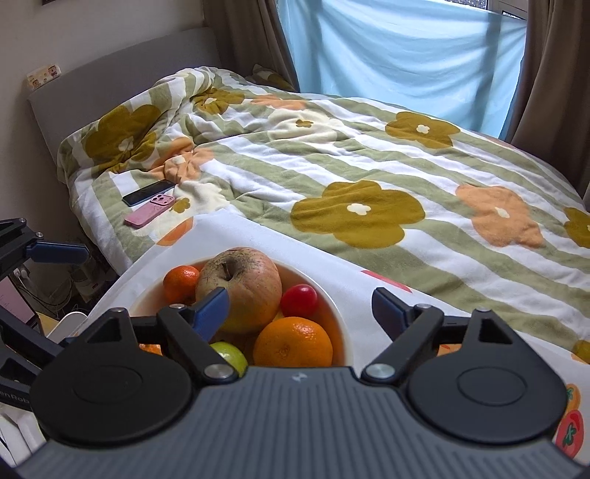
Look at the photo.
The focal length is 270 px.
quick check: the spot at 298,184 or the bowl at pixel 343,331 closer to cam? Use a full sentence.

Between the spot at 298,184 and the bowl at pixel 343,331, the one that comes first in depth is the bowl at pixel 343,331.

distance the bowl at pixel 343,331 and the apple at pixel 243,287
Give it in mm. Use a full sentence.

Measured point to point, the bowl at pixel 343,331 and the apple at pixel 243,287 are 83 millimeters apart.

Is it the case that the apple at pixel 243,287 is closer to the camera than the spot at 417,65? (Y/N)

Y

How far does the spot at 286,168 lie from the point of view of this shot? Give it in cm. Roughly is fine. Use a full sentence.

The spot at 286,168 sits 77 centimeters from the camera.

